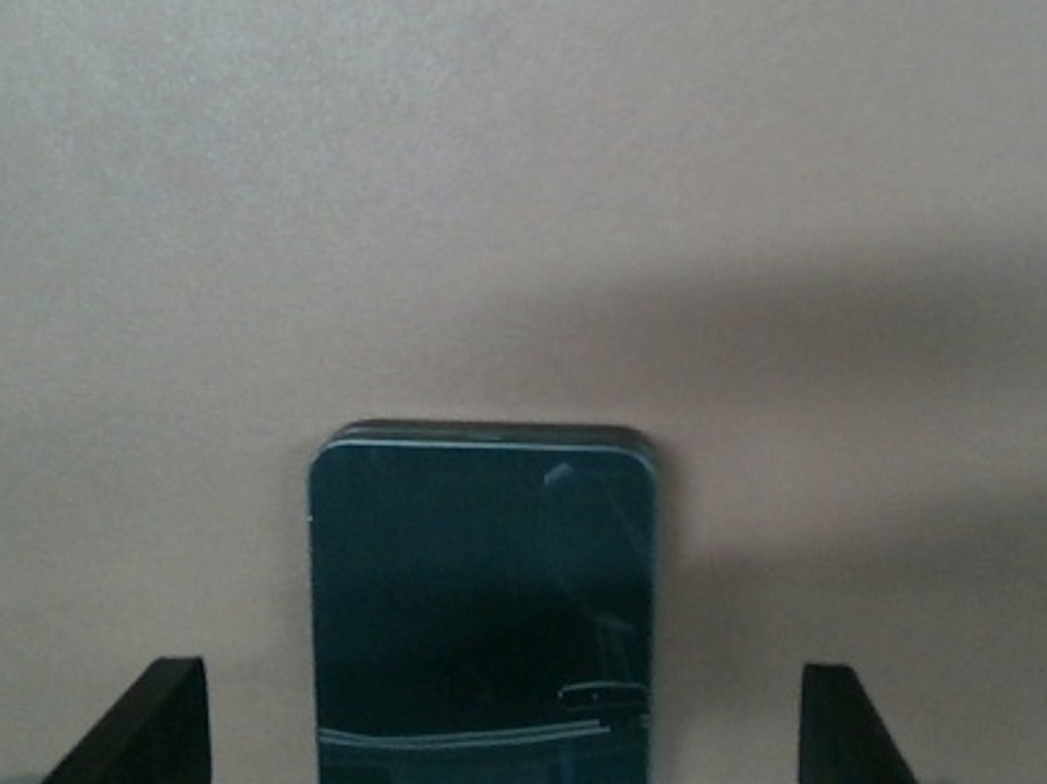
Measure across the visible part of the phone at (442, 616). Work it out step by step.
Actual size ≈ 7.0 cm
Edges: (313, 614), (652, 621)
Size in pixels = √((652 - 313)² + (621 - 614)²) = 339 px
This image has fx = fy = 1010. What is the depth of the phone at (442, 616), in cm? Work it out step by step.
Depth = focal length × actual size / size in pixels = 1010 × 7.0 / 339 = 20.9 cm
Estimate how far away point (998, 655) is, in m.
0.219
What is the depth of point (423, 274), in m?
0.213
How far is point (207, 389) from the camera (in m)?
0.219
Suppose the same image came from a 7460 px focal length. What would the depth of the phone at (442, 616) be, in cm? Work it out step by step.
Depth = focal length × actual size / size in pixels = 7460 × 7.0 / 339 = 154.0 cm
